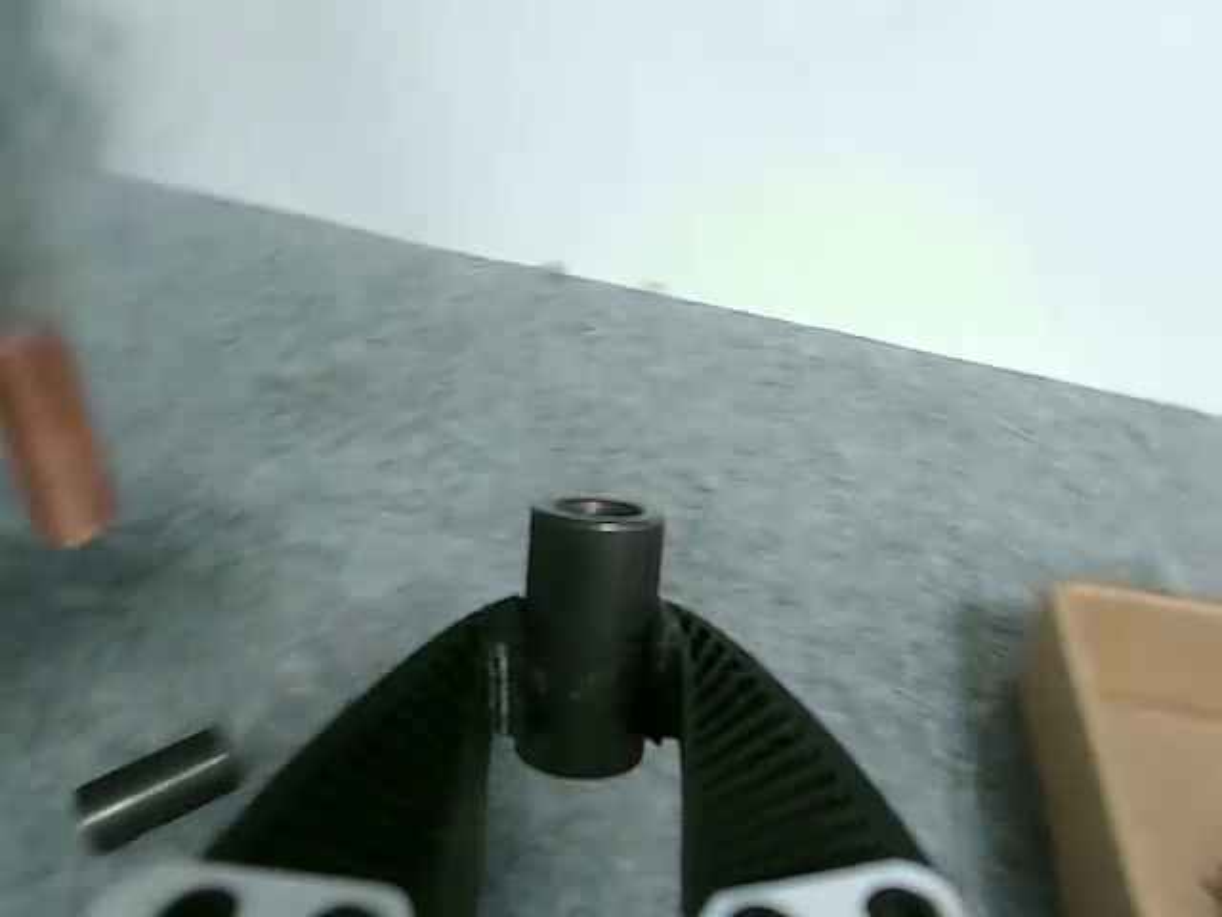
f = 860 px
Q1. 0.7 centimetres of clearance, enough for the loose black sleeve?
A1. no

